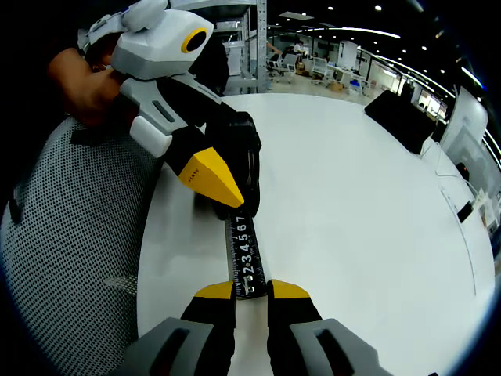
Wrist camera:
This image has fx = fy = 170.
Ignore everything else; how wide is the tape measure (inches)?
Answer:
0.9 inches
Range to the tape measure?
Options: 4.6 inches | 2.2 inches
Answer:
4.6 inches
